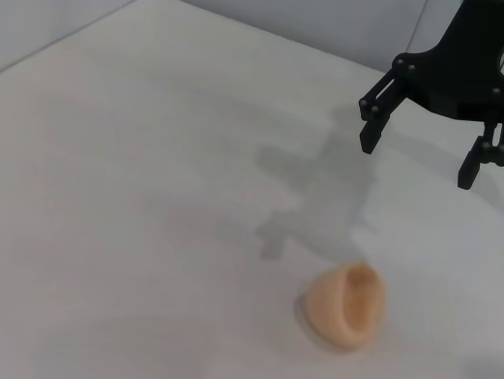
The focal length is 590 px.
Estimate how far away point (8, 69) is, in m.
0.601
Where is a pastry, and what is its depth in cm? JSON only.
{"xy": [344, 304], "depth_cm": 44.1}
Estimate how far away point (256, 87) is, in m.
0.720
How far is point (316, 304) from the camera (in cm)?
42.7
